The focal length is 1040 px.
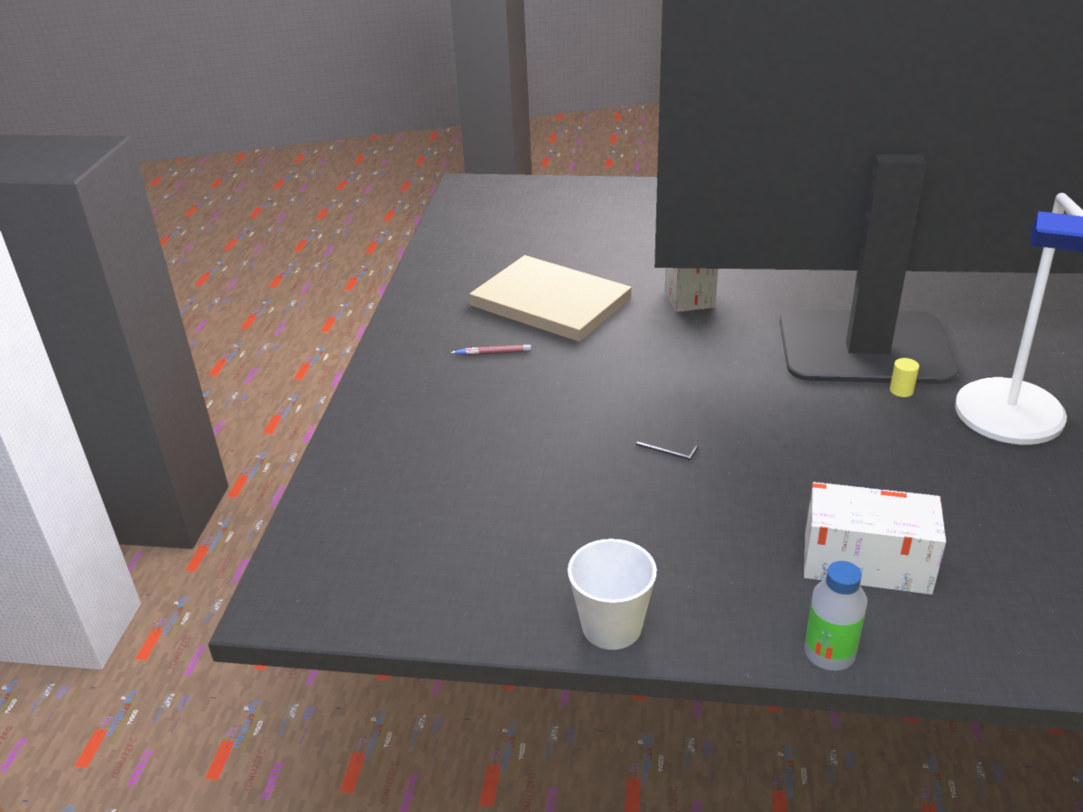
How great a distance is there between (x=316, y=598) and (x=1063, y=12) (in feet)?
3.38

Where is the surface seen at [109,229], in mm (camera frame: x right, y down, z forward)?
(-751, -307, 1805)

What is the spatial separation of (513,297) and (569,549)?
0.52m

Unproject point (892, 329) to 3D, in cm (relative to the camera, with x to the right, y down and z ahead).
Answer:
(46.2, -10.0, 136.7)

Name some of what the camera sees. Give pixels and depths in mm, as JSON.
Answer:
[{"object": "pen", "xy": [495, 349], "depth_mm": 1439}, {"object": "box", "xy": [875, 536], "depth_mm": 1022}]

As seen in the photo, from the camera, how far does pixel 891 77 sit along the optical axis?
1.20 meters

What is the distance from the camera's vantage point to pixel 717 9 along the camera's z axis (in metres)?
1.18

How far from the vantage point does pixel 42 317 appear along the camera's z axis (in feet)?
6.13

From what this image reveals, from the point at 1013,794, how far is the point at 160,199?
3177 millimetres

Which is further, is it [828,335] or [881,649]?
[828,335]

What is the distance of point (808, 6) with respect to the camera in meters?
1.17

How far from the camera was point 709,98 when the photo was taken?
1.24m

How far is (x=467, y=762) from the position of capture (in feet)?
5.70

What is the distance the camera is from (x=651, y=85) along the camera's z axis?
4.19m

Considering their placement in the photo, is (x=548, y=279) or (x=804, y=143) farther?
(x=548, y=279)

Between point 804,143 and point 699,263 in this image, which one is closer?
point 804,143

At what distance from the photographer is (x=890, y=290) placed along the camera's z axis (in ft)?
4.38

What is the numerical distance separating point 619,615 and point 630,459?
0.31 metres
